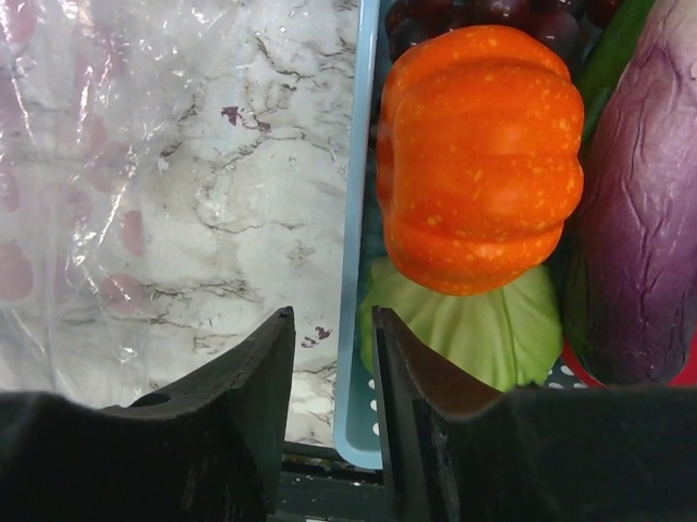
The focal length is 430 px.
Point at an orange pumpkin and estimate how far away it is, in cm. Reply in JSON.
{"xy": [480, 176], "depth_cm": 10.8}
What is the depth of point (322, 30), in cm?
20.1
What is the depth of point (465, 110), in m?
0.11
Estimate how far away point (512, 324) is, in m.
0.17
